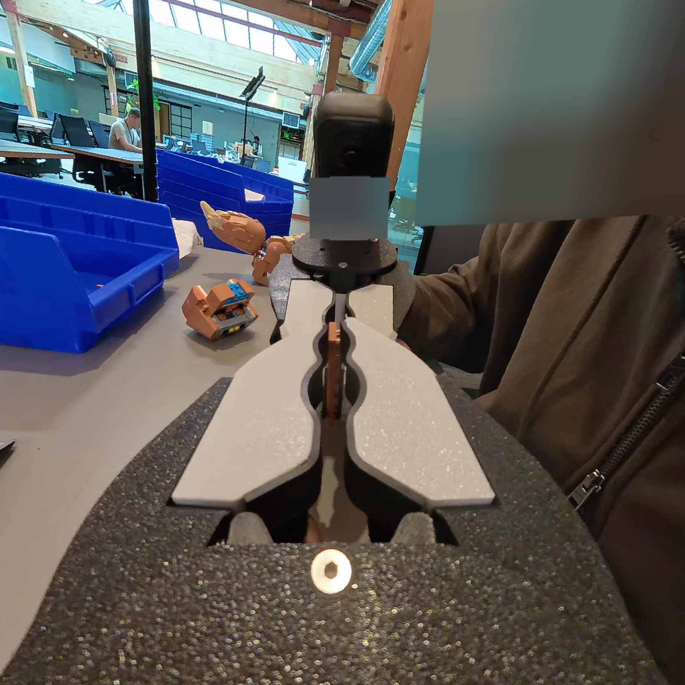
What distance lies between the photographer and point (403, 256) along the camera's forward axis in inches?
197.43

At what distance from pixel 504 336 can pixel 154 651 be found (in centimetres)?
34.4

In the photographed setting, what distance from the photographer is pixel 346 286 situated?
0.219 metres

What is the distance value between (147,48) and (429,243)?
1242mm

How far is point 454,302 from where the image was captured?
0.383 meters

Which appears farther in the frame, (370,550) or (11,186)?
(11,186)

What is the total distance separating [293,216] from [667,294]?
182.3 cm

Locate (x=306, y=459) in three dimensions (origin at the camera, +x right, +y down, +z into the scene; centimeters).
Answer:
(-0.8, 2.5, 7.1)

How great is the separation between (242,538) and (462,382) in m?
0.360

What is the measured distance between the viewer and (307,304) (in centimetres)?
19.1

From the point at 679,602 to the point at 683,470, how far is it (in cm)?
6.1

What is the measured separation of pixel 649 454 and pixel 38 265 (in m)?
0.397

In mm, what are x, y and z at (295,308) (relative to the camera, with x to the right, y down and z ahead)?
(-27, -20, 188)

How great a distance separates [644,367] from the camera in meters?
0.187

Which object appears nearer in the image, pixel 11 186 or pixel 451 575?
pixel 451 575

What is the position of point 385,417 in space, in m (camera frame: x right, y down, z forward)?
(0.011, 0.019, 0.081)

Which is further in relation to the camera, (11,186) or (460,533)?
(11,186)

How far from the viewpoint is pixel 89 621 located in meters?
0.046

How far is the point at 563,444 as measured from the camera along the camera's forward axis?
0.222 metres

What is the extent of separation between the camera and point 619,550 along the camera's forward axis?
7.31 inches

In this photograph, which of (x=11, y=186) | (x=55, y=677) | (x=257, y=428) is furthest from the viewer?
(x=11, y=186)

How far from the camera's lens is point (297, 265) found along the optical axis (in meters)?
0.220

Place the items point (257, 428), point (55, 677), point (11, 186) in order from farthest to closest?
1. point (11, 186)
2. point (257, 428)
3. point (55, 677)
